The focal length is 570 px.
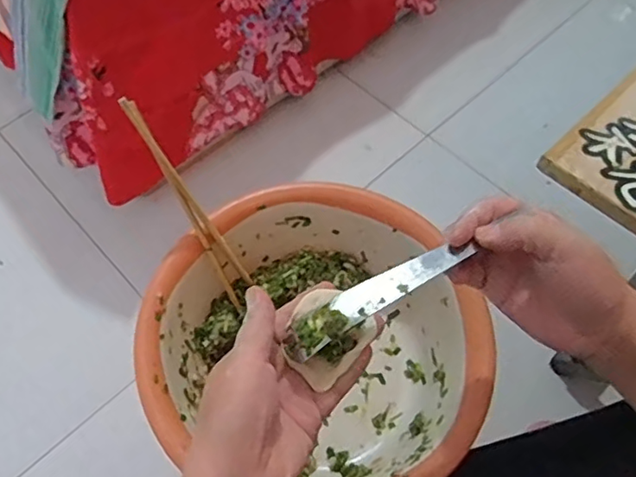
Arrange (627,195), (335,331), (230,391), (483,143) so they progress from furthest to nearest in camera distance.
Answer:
1. (483,143)
2. (627,195)
3. (335,331)
4. (230,391)

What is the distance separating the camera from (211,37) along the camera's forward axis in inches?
33.33

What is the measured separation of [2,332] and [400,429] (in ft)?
2.253

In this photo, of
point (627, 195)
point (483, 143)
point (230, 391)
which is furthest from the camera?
point (483, 143)

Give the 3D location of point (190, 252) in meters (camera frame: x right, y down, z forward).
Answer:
(-0.118, 0.013, 0.519)

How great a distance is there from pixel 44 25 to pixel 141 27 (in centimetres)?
12.4

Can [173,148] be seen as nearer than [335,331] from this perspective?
No

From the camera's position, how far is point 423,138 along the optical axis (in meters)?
1.089

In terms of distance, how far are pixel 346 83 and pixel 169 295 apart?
2.496 ft

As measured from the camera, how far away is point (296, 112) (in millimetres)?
1132

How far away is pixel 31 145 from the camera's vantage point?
3.524 ft

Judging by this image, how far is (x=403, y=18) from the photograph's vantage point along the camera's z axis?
1177 mm

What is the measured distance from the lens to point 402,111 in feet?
4.061

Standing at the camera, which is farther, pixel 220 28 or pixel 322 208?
pixel 220 28

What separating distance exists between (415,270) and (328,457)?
10.13 inches

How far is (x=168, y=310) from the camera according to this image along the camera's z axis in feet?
1.645

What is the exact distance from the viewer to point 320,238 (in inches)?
23.09

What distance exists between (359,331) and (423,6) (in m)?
0.968

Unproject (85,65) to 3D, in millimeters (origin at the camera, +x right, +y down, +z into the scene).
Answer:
(-291, -217, 701)

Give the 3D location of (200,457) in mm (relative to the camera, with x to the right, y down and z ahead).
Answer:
(-60, 112, 290)

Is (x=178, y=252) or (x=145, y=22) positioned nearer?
(x=178, y=252)

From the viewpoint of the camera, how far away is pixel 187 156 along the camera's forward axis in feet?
3.198

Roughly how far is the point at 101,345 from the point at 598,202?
736 millimetres
